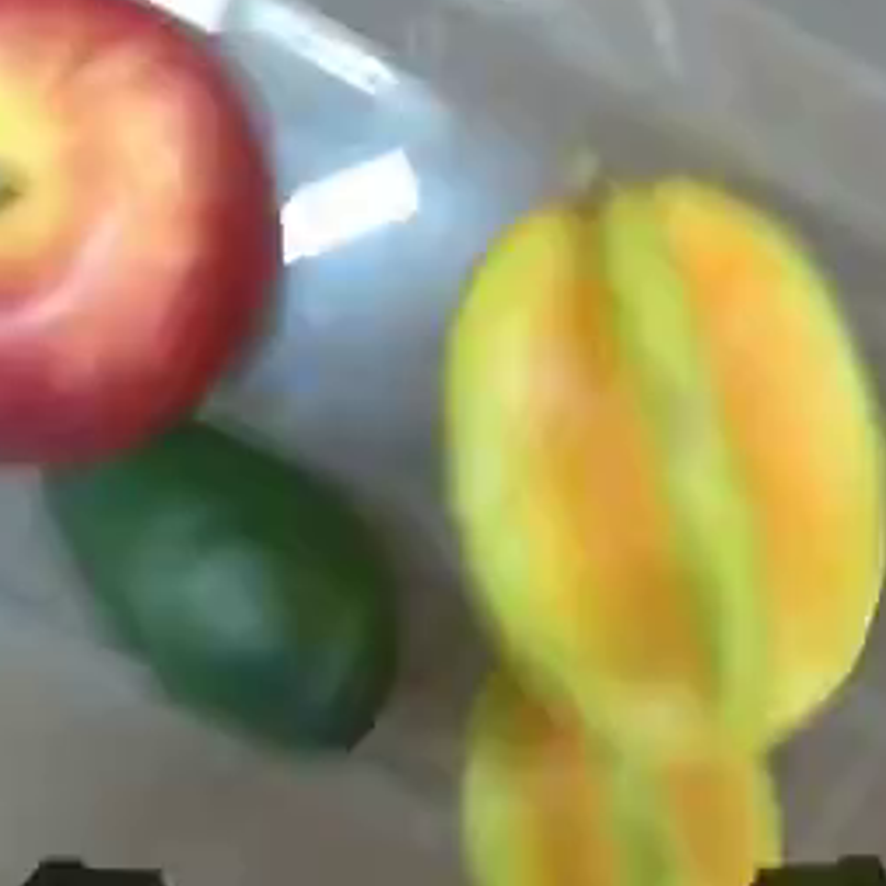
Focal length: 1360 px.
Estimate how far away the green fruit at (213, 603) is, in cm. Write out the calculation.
Real size ≈ 5.5 cm
Edge pixels: (127, 647), (365, 527)
Size in the image = √((365 - 127)² + (647 - 527)²) = 267 px
Depth = focal length · real size / size in the image = 1360 · 5.5 / 267 = 28.0 cm
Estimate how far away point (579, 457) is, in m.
0.222
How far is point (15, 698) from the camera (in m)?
0.355
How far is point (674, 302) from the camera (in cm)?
21.8
